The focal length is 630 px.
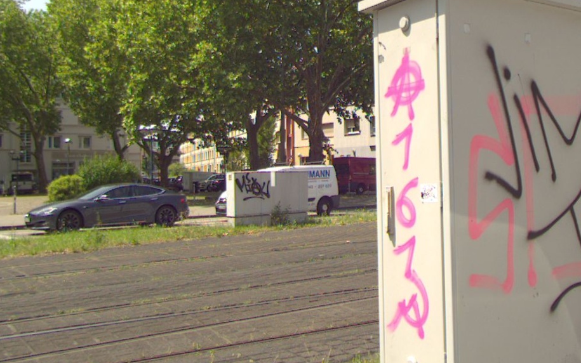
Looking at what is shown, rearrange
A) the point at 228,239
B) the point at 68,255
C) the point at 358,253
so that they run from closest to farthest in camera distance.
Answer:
the point at 358,253, the point at 68,255, the point at 228,239

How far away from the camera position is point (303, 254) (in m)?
10.2

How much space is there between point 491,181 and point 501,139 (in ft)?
0.62

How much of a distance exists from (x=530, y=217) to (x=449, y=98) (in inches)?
26.8

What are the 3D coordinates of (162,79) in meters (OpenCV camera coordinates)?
(-6.41, -5.00, 31.98)

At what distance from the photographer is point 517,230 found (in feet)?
8.65

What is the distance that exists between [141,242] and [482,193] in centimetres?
1051

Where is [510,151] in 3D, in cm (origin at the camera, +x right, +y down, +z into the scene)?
(97, -13, 266)

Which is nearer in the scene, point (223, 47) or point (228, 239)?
point (228, 239)

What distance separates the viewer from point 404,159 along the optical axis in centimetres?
263

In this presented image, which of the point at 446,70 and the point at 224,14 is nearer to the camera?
the point at 446,70

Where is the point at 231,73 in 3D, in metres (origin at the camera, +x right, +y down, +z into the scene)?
(-2.74, -4.92, 29.70)

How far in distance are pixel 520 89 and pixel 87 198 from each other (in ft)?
58.8

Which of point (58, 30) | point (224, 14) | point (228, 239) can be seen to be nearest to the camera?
point (228, 239)

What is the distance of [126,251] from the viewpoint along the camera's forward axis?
36.7ft

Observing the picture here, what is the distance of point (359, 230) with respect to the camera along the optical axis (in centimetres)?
1341

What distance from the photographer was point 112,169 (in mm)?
29562

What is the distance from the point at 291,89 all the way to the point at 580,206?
122 feet

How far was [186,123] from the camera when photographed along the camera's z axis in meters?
59.6

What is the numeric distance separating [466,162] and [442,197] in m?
0.18

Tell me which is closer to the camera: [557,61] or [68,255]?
[557,61]

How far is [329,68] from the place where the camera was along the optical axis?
1538 inches

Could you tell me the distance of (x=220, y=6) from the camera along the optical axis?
97.8ft
